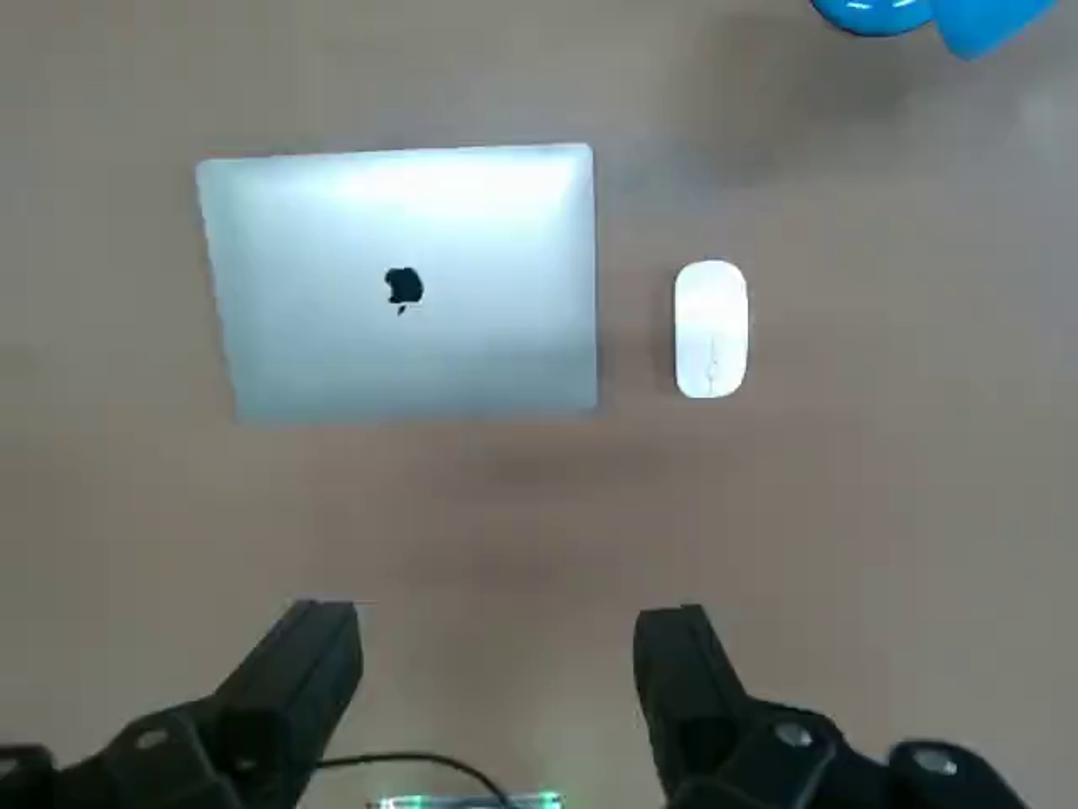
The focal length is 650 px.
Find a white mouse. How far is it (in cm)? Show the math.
Pixel: (709, 329)
Edges: (711, 260), (711, 398)
Span in pixels = 398 - 260 = 138 px
Physical span ~ 11.2 cm
Distance = focal length * physical span / span in pixels = 650 * 11.2 / 138 = 52.8 cm
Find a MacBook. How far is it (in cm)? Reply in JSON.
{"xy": [403, 283], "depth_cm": 52.0}
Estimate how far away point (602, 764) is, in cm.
65.8
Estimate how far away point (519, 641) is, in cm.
61.7
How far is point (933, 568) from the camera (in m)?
0.602
